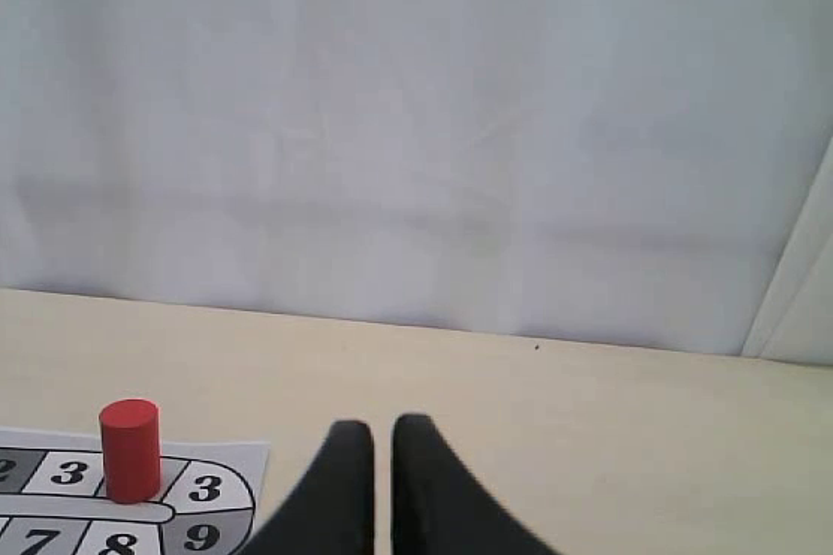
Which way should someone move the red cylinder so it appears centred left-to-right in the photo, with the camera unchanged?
right

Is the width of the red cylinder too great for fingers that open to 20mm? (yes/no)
yes

